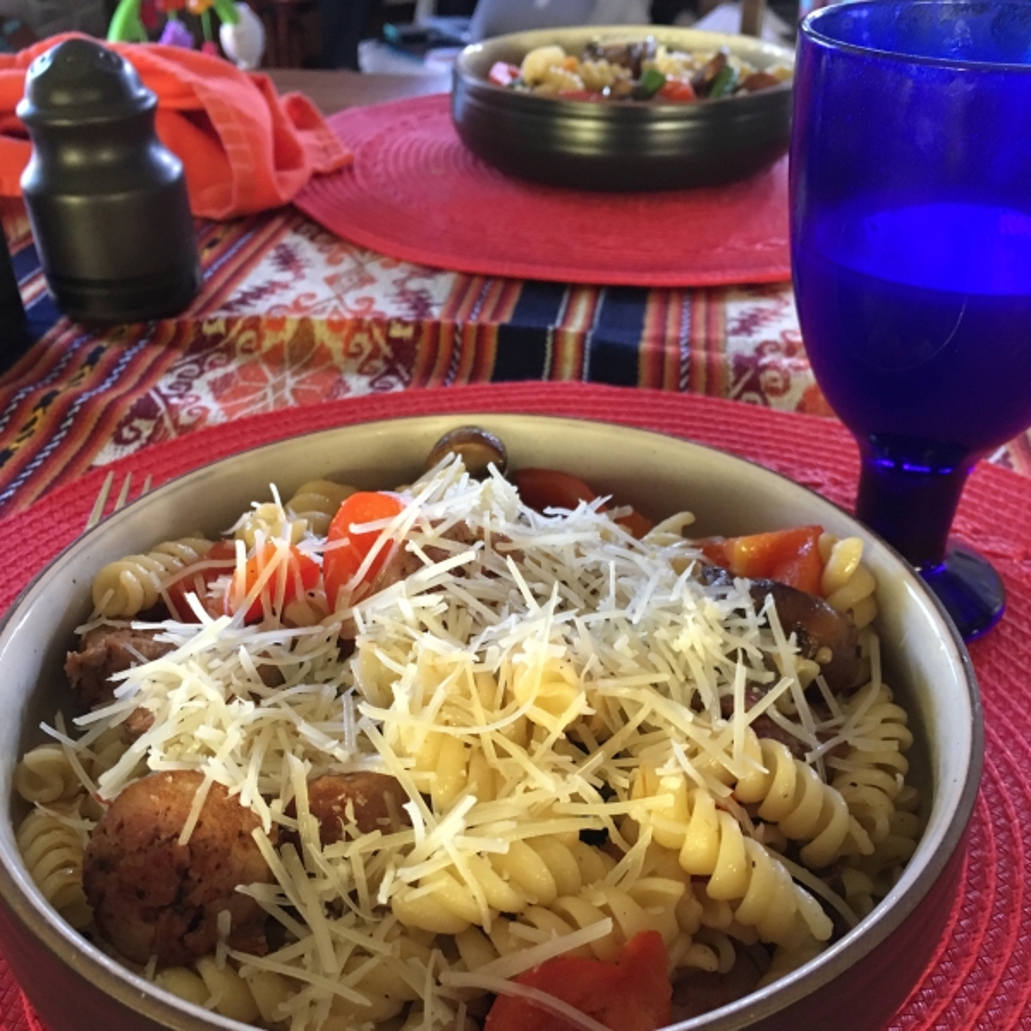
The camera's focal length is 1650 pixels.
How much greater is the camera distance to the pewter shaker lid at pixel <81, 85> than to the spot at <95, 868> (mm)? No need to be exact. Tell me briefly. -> Around 238 mm, I think.
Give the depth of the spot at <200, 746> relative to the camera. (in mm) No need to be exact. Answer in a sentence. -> That's 461 mm.
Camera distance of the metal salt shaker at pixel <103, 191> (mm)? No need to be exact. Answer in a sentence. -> That's 696 mm.
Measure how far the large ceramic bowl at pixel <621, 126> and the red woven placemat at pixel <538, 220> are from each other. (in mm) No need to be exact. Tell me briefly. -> About 60 mm, straight-line.
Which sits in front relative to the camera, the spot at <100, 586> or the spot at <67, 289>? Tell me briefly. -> The spot at <100, 586>, by the look of it.
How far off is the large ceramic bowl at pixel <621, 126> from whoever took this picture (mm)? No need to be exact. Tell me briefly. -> Close to 781 mm.
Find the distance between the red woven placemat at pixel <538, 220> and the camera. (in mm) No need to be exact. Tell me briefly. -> 799 mm from the camera.
